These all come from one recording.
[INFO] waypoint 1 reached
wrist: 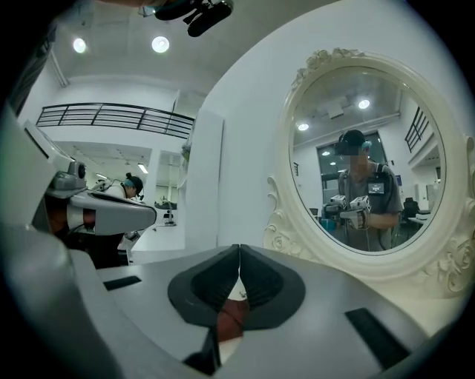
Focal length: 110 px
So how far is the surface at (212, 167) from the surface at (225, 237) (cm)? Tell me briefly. Around 53.2 cm, point to point.
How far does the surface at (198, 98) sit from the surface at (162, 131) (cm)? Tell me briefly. roughly 191.5 cm
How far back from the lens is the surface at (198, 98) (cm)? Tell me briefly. Maybe 322.2 cm.
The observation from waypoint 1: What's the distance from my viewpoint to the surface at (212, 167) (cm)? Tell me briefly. Somewhere near 86.9 cm.
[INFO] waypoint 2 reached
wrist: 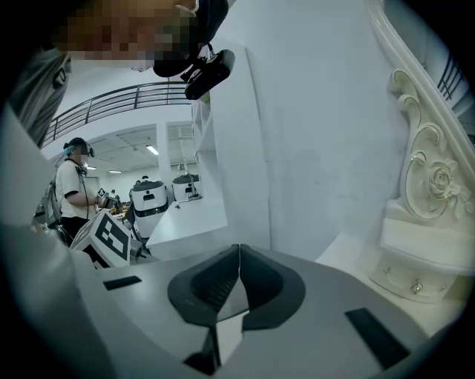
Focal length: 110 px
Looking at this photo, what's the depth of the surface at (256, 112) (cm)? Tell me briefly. Roughly 54.4 cm.
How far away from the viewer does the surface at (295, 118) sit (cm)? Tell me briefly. 35.5 cm from the camera.
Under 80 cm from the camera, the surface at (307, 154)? Yes
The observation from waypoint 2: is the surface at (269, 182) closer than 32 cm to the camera No
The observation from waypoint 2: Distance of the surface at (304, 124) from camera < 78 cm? Yes
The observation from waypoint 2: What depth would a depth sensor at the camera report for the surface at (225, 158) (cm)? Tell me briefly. Roughly 54.0 cm from the viewpoint.
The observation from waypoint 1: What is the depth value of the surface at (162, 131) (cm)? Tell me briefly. Estimated at 252.4 cm.
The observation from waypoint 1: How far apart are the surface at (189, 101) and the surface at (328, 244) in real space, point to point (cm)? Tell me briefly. Best guess: 473.9 cm.
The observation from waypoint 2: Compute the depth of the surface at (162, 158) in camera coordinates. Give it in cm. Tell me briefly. About 209.7 cm from the camera.
